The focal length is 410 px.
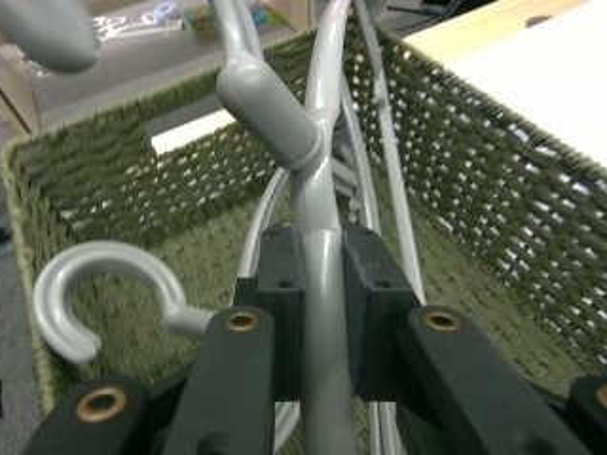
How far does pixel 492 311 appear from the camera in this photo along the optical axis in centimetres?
27.7

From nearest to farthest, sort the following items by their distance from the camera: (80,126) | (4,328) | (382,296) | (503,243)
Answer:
(382,296)
(80,126)
(503,243)
(4,328)

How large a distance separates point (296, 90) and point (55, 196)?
0.619 ft

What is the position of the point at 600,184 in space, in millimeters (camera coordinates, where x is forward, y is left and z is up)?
(198, -139, 20)

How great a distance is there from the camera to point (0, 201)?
1339 mm

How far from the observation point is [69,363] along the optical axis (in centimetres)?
17.6

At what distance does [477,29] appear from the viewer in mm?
534

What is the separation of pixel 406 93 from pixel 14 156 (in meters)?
0.253

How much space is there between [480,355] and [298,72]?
0.283 m

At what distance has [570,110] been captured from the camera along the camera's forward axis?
15.88 inches

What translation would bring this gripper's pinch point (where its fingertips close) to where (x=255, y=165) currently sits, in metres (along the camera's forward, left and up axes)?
(0.233, 0.045, 0.060)

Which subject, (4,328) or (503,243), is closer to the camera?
(503,243)

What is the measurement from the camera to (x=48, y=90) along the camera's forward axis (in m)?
1.728

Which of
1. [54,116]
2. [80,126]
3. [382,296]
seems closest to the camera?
[382,296]

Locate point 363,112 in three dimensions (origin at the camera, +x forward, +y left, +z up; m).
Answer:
(0.345, -0.049, 0.095)

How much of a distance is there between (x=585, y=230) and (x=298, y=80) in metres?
0.211

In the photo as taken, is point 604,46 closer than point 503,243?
No

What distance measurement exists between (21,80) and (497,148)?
6.480 feet

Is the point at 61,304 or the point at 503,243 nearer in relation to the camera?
the point at 61,304

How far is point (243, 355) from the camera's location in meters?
0.062

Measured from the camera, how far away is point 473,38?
0.522 meters

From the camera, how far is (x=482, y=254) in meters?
0.292

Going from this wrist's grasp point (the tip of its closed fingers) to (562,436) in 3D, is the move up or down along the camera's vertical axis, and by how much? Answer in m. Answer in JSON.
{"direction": "down", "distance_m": 0.017}

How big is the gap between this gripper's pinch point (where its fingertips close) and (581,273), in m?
0.187

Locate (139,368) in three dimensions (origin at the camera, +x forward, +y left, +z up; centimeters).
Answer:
(26.6, 10.9, -9.3)

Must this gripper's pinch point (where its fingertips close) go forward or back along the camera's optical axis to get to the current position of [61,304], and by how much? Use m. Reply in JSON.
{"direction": "forward", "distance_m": 0.048}

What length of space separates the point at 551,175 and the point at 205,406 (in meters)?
0.223
